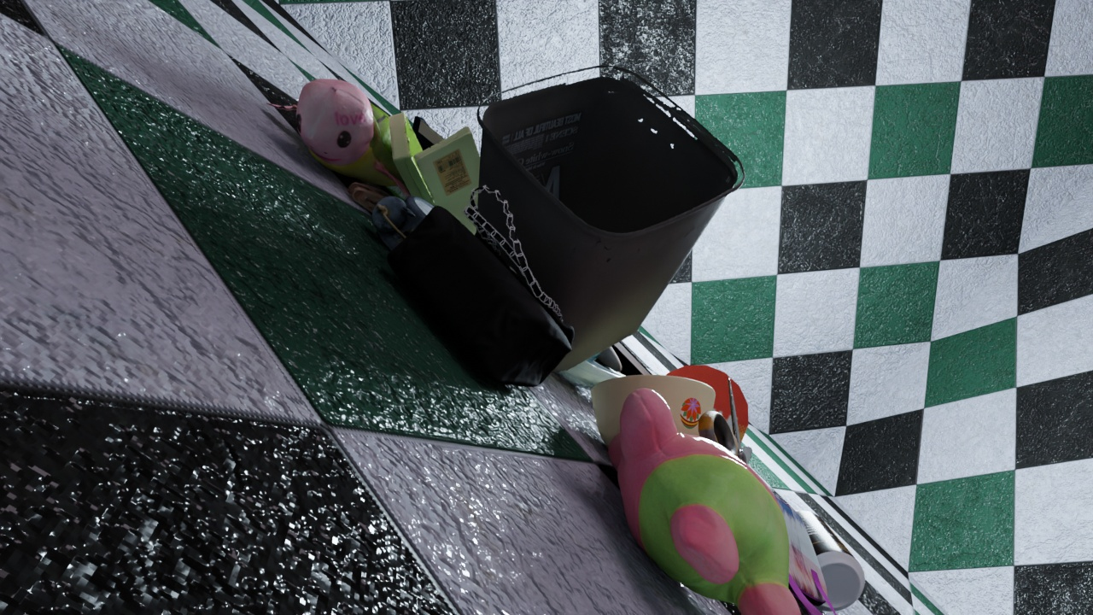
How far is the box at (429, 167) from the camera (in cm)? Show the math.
Edges: (467, 127), (467, 228)
Physical span ≈ 11.4 cm
Span in the image = 228 − 127 = 101 px
Focal length ≈ 780 px
Depth = focal length × physical span / span in the image = 780 × 11.4 / 101 = 88.0 cm
